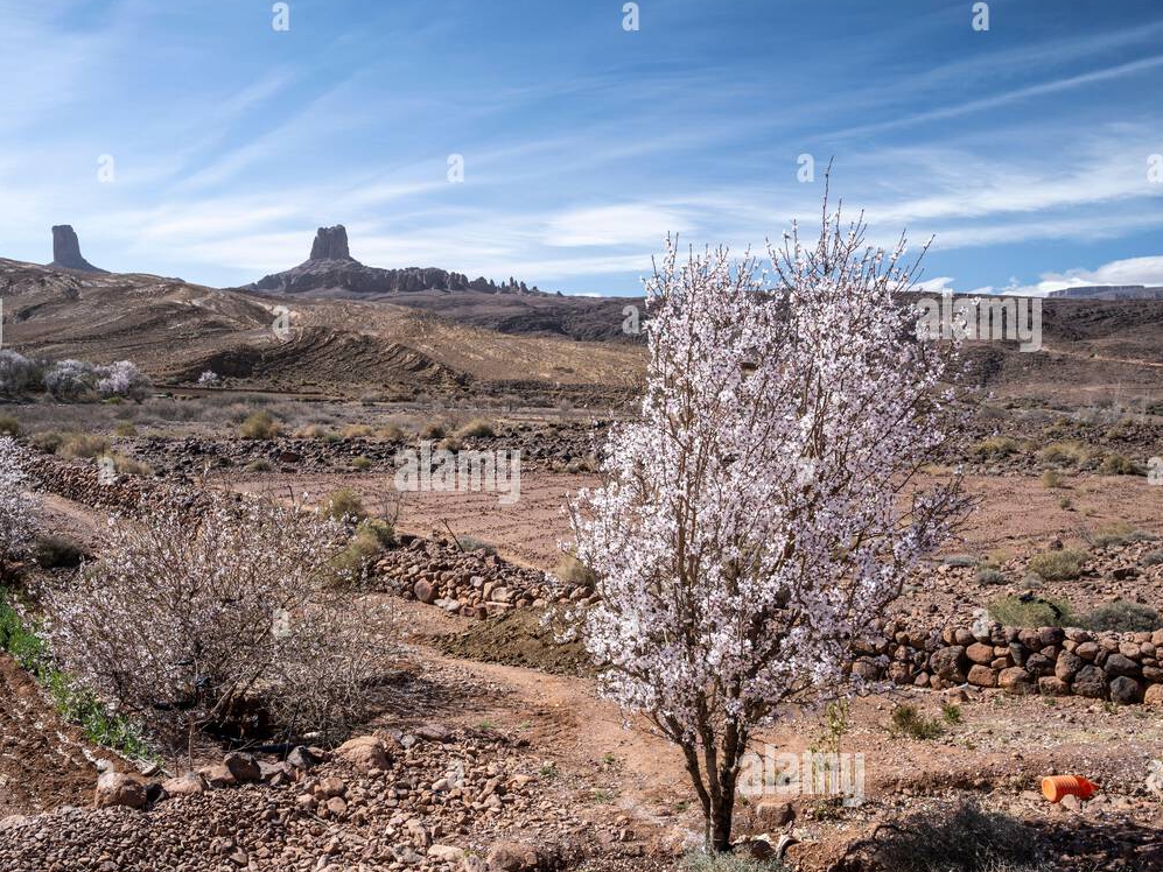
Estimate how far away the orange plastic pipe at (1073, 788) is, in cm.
565.2
